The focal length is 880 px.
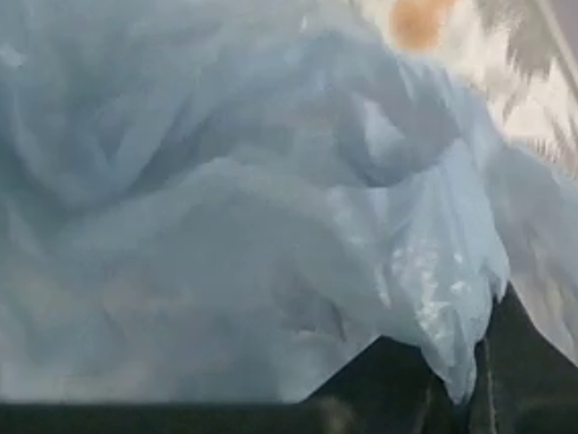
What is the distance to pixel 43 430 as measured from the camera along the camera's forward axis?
0.037 m

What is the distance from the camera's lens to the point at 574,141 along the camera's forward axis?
60.6cm

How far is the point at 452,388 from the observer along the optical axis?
0.090 m

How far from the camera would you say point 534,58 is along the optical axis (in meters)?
0.588

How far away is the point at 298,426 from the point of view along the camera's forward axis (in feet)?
0.120

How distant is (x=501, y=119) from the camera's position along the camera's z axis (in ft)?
1.858
